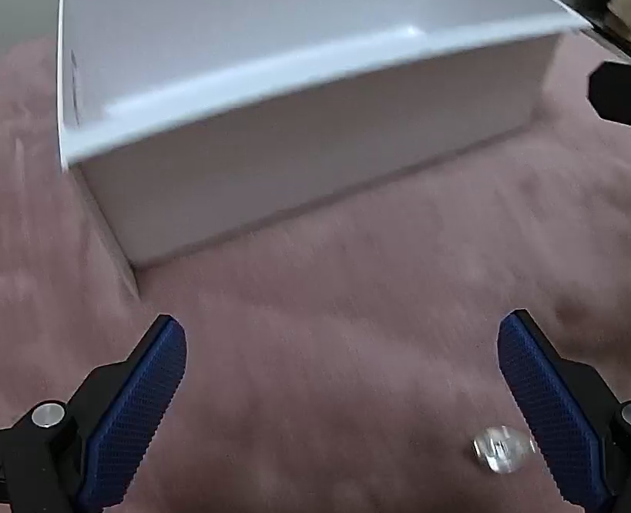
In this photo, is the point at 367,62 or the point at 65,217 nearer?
the point at 367,62

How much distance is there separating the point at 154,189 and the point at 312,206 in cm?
9.3

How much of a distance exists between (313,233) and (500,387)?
123 mm

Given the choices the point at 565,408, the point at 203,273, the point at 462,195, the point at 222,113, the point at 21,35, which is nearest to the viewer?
the point at 565,408

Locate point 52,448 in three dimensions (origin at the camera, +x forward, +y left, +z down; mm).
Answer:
(69, 46, 35)

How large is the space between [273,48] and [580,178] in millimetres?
244

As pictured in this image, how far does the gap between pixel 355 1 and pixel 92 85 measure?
214mm

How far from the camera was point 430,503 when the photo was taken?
0.177 meters

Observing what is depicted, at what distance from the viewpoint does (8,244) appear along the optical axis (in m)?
0.243

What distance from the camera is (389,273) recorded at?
0.772ft

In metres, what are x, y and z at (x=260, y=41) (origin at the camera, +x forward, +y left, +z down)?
(0.331, 0.044, -0.162)

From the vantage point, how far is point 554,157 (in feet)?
0.920

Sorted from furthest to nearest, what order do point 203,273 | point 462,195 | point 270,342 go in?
point 462,195, point 203,273, point 270,342

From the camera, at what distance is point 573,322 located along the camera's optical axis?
21.6cm

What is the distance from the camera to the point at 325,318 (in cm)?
22.3

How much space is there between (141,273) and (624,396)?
0.255 meters

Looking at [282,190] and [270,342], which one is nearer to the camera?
[270,342]

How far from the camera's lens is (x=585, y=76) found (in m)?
0.318

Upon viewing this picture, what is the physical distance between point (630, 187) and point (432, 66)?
0.164 metres

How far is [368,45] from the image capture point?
1.194 feet

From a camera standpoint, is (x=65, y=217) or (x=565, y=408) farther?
(x=65, y=217)

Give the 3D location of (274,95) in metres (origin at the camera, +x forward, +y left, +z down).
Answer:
(0.183, 0.017, -0.064)

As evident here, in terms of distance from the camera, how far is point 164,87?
0.324 metres
